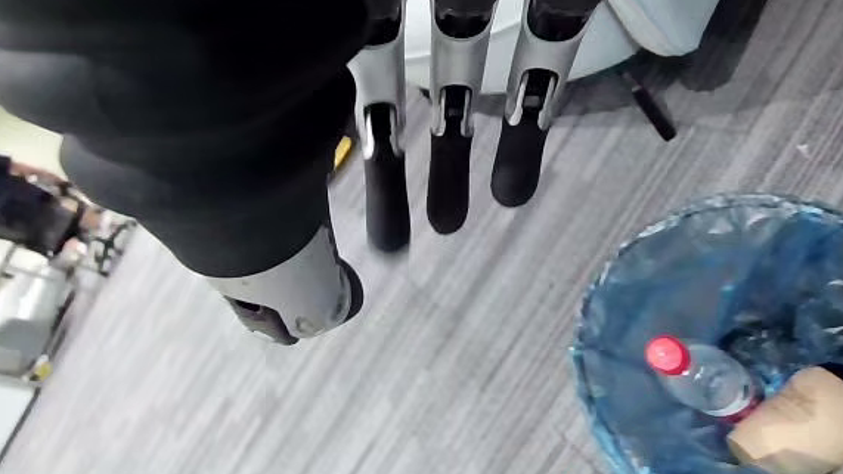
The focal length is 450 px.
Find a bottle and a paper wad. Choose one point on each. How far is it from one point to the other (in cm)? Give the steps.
Bottle: at (696, 374), depth ≈ 39.6 cm
Paper wad: at (800, 430), depth ≈ 33.7 cm
Gap in the image plane ≈ 4.9 cm
Depth gap = 39.6 − 33.7 = 5.9 cm
Distance = √(gap in the image plane² + depth gap²) = √(4.9² + 5.9²) = 7.7 cm
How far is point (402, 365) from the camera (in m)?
0.85
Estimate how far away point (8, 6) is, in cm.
4.1
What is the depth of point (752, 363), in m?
0.40
